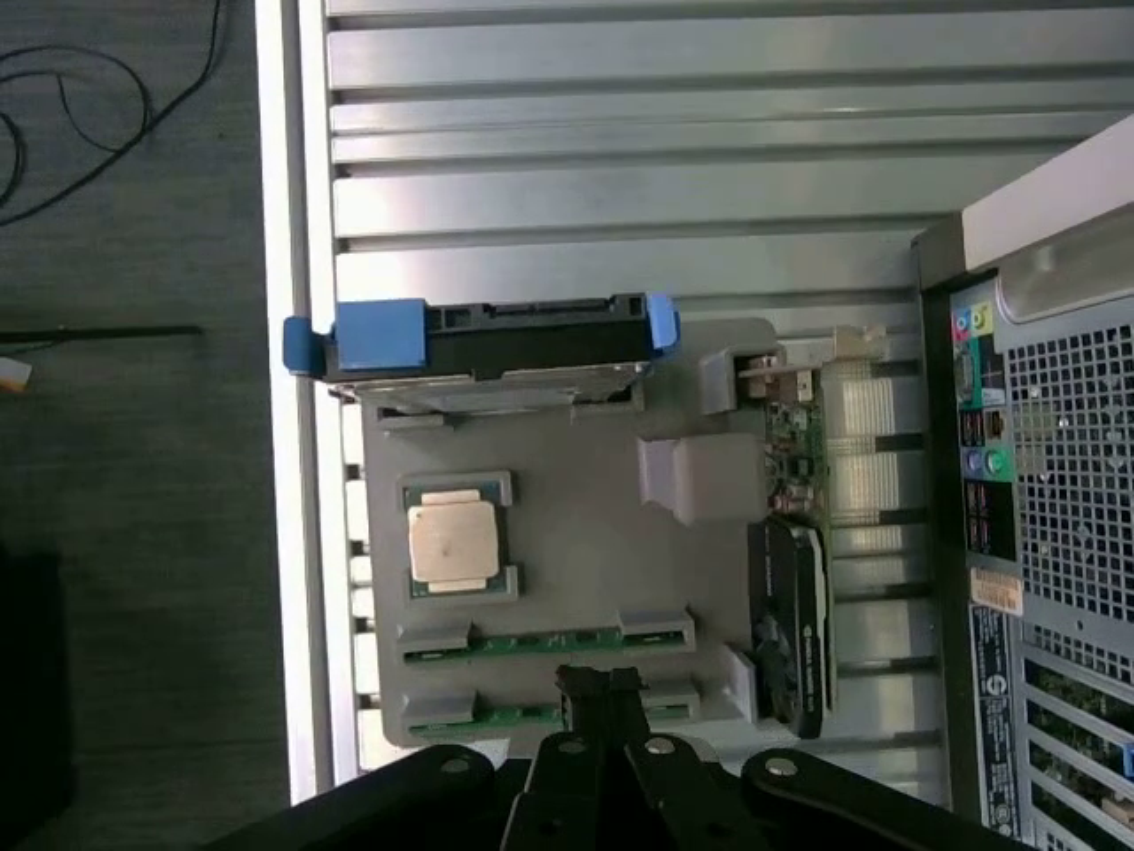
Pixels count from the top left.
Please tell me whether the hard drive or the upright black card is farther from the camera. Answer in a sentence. Of the pair the hard drive and the upright black card, the one farther out is the upright black card.
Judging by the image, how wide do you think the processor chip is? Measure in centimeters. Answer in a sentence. Measured across, the processor chip comes to 4.4 cm.
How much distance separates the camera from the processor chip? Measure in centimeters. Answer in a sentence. In this image, the depth of the processor chip is roughly 34.3 cm.
